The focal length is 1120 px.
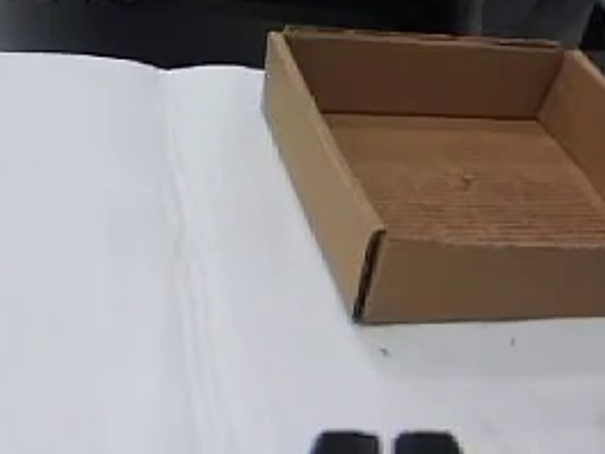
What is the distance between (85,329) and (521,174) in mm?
224

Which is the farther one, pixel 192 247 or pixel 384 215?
pixel 384 215

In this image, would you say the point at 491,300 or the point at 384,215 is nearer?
the point at 491,300

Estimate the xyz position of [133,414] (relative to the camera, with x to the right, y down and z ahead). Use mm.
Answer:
(-51, 57, 346)

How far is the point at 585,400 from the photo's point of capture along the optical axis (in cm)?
38.7

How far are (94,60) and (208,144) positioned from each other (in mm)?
82

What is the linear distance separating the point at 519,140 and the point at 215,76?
0.147m

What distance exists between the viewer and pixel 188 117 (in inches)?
19.55

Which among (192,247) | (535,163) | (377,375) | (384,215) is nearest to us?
(377,375)

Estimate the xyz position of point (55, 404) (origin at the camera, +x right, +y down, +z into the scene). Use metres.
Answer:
(-0.073, 0.053, 0.345)

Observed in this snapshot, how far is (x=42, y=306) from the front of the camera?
37.9 cm

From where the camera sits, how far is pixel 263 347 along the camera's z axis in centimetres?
38.1

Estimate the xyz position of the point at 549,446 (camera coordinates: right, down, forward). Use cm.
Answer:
(8.1, 7.2, 36.5)

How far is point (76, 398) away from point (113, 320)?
38 mm

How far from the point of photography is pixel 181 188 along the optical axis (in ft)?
1.477

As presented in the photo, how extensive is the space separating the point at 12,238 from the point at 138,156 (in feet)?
0.248

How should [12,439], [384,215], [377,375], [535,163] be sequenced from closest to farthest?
[12,439]
[377,375]
[384,215]
[535,163]

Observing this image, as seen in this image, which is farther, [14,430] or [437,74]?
[437,74]

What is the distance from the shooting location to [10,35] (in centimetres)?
53.3

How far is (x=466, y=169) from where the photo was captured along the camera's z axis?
50.0 centimetres

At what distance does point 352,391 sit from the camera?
371 millimetres

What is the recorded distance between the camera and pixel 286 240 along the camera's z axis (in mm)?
434

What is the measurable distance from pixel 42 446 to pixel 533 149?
287 millimetres
